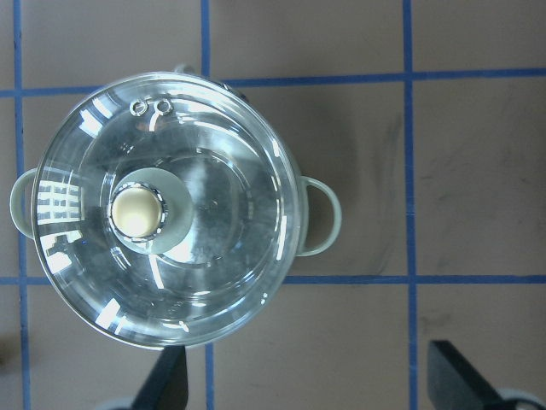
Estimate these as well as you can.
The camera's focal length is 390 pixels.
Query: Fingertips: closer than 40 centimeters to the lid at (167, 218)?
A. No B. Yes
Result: B
